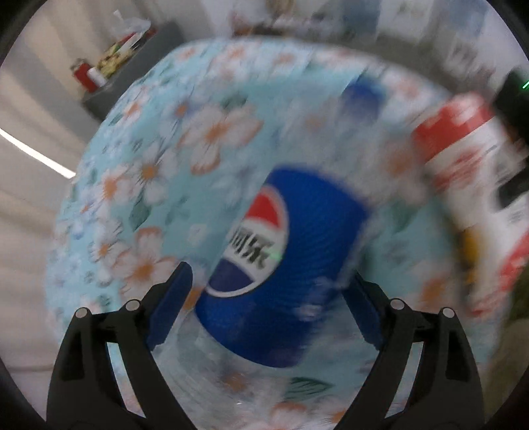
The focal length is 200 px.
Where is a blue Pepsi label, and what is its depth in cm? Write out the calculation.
Pixel: (254, 253)
Endpoints: (231, 297), (281, 197)
Size in the image = √((281 - 231)² + (297 - 197)²) = 112 px
True size ≈ 4.1 cm
Distance from the camera = focal length · true size / size in the image = 200 · 4.1 / 112 = 7.3 cm
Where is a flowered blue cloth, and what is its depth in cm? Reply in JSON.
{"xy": [179, 160], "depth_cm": 15.6}
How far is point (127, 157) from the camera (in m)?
0.173
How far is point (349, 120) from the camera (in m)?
0.138
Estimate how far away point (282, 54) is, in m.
0.185
